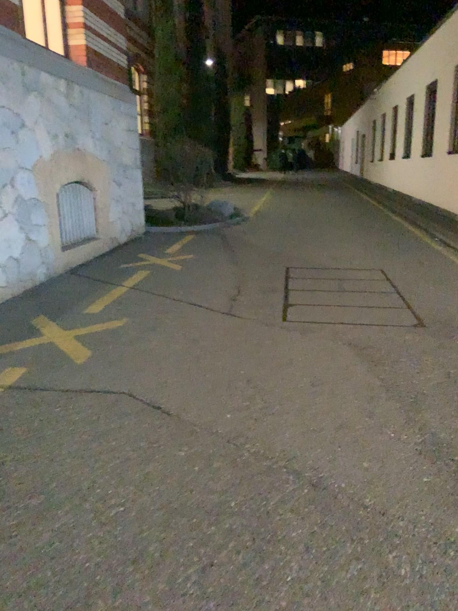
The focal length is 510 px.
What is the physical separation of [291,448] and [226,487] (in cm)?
43

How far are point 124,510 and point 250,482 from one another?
0.56 m

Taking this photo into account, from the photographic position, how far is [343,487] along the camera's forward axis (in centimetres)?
220

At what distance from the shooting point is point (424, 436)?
259 cm

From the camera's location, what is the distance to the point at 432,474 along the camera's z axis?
7.51ft

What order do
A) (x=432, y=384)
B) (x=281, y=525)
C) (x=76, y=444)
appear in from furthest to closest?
(x=432, y=384)
(x=76, y=444)
(x=281, y=525)

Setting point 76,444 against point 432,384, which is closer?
point 76,444

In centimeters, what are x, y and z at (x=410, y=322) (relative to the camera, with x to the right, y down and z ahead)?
(155, 20, 432)

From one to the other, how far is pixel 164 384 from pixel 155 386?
6 cm

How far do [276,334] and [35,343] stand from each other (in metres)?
1.85

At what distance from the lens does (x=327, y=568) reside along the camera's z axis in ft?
5.79

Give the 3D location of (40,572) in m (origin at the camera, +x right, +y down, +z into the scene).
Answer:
(-0.64, 0.94, 1.74)

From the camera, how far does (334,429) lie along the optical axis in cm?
267

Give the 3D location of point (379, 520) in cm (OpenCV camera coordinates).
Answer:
(60, 87, 200)

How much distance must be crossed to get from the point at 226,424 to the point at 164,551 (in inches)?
36.7

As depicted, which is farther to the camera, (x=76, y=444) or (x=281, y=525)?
(x=76, y=444)

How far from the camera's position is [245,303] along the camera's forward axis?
481 cm

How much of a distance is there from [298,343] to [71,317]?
1979mm

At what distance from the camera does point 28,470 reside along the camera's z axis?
2322mm

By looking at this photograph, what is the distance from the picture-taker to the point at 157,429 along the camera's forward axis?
2662mm

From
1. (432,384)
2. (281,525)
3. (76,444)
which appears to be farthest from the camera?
(432,384)

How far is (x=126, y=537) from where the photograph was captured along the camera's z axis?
191 cm
